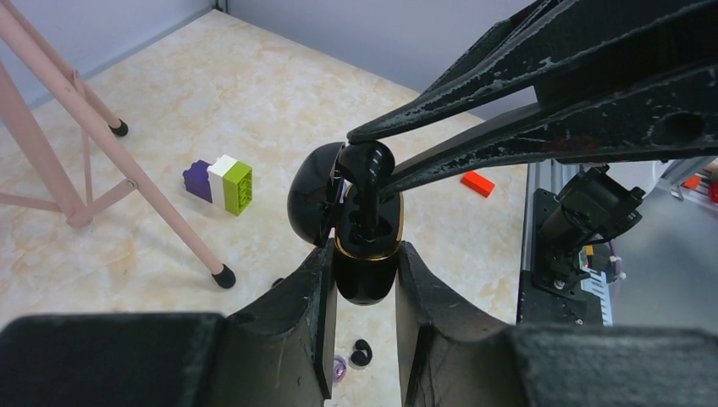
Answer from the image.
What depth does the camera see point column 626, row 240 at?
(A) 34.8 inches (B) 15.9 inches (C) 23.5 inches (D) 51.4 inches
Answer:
(C)
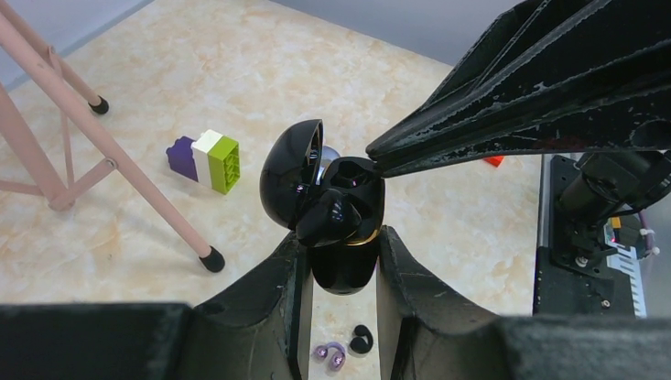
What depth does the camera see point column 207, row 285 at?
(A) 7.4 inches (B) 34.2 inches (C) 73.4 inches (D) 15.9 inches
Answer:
(D)
